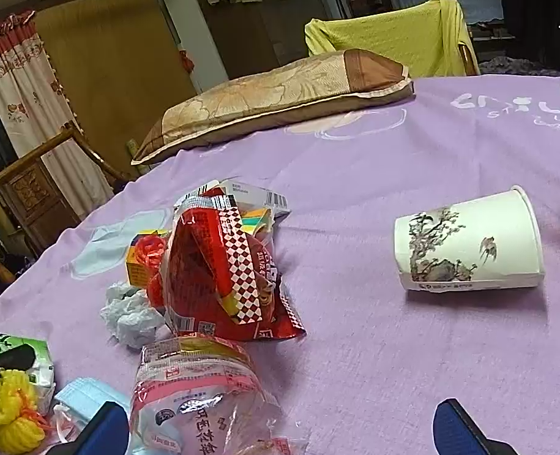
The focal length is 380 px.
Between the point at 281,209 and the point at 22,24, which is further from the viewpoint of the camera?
the point at 22,24

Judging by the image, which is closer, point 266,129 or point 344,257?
point 344,257

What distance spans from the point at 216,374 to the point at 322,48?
135.5 cm

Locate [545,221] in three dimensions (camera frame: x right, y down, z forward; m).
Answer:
(0.187, -0.013, 0.220)

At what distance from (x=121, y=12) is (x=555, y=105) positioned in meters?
2.548

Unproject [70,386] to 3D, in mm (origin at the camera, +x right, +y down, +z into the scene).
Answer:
(-121, 85, 177)

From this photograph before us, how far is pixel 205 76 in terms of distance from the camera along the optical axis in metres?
2.655

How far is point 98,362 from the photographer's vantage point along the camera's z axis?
9.99 inches

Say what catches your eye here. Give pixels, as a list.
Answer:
- yellow net (13, 414)

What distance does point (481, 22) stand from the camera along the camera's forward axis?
3.657 meters

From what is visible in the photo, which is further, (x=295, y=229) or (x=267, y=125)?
(x=267, y=125)

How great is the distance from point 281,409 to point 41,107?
6.875 ft

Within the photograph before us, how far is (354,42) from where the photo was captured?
1238mm

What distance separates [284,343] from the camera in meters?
0.214

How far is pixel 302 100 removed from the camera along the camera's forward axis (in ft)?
2.230

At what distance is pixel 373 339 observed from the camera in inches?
7.63

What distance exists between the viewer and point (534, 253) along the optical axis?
0.161m

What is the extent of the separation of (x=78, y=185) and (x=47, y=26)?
3.316ft
